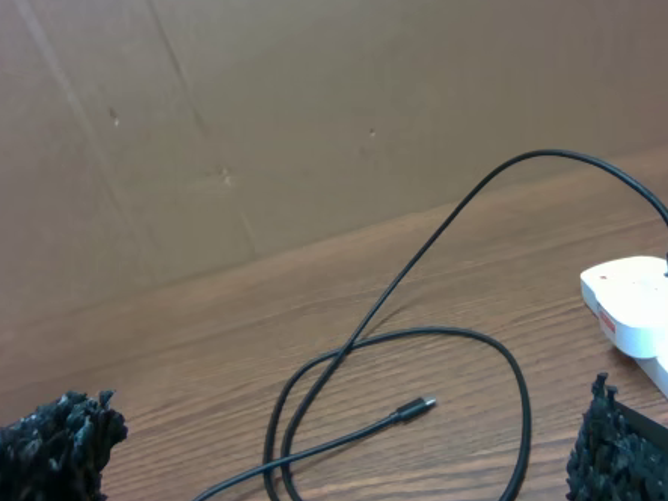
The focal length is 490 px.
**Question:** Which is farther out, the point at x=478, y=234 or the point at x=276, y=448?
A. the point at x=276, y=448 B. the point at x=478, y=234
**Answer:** B.

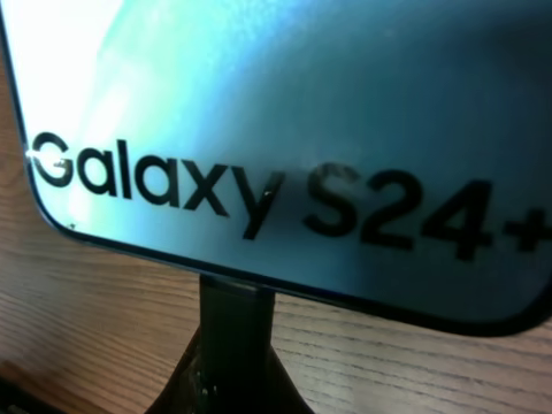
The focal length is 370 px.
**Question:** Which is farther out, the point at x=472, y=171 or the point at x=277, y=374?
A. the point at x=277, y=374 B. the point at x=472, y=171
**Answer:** A.

